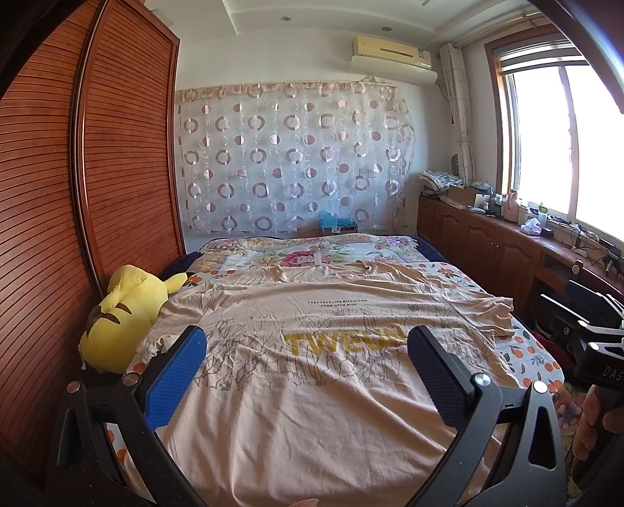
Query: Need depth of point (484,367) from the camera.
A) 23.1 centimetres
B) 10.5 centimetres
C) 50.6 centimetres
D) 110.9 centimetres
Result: A)
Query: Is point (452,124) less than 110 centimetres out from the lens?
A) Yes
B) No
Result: B)
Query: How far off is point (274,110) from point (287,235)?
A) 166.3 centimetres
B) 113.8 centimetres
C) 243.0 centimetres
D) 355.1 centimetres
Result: B)
